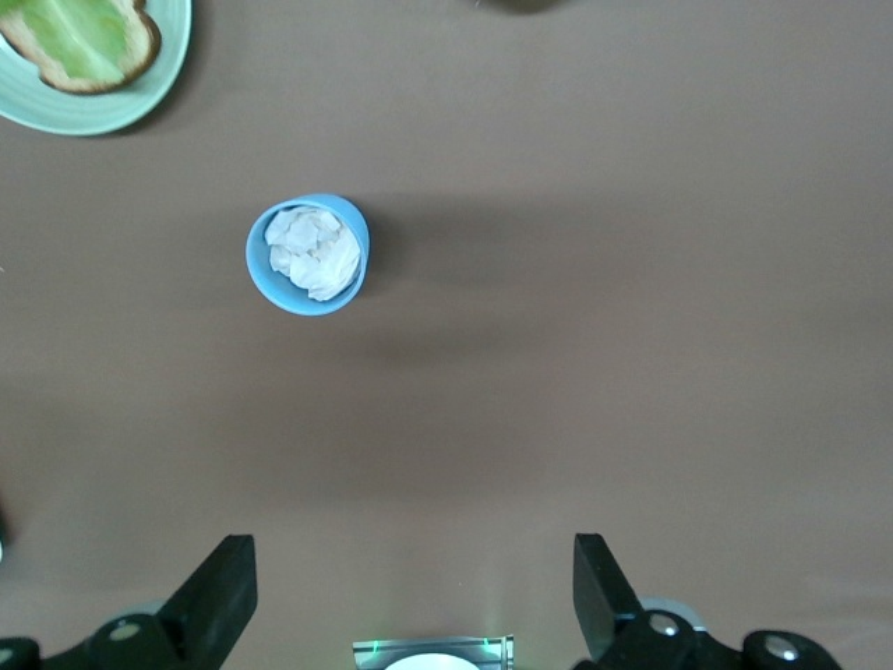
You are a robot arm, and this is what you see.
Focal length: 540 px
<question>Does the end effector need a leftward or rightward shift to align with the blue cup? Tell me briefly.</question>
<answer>Pretty sure it's left.</answer>
